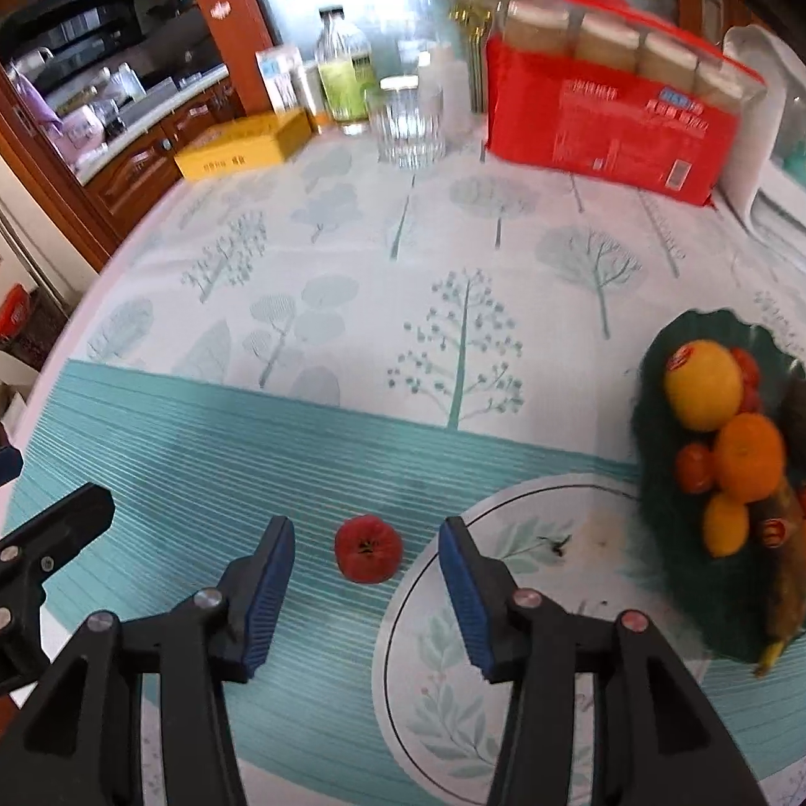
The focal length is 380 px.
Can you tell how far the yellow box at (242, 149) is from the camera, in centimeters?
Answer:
approx. 37.9 cm
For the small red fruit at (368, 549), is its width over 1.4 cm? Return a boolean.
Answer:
true
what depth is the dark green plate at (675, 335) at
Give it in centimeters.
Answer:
approx. 18.1 cm
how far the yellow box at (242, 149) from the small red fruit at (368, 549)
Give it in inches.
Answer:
approx. 19.5 in
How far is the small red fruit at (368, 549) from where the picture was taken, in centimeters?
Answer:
approx. 16.9 cm
